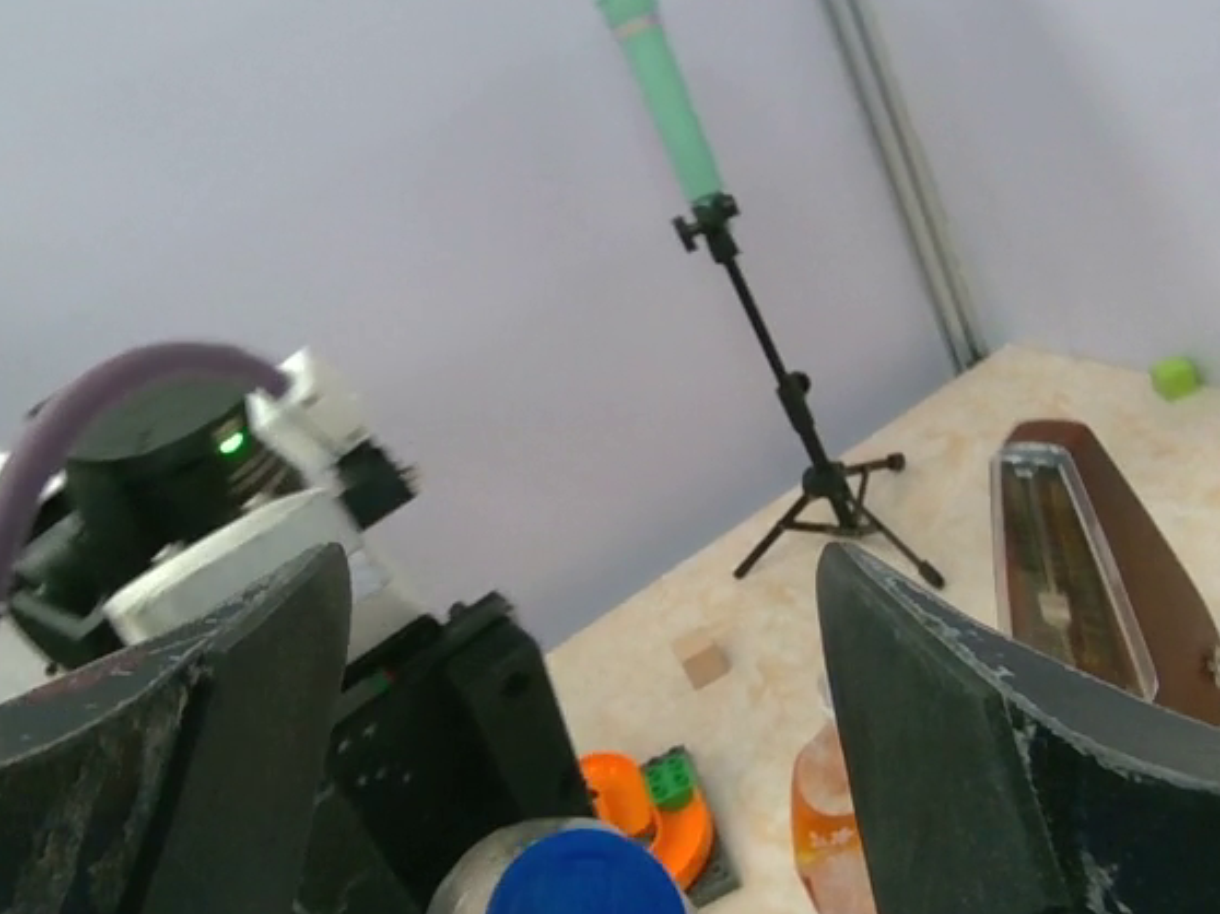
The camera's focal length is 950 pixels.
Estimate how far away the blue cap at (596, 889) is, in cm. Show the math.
Real size: about 2.7 cm
Edge pixels: (495, 889), (676, 889)
Size in the image = 676 - 495 = 181 px
Depth = focal length * real size / size in the image = 950 * 2.7 / 181 = 14.2 cm
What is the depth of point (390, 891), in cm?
21.0
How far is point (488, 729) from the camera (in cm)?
22.1
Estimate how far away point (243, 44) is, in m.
0.73
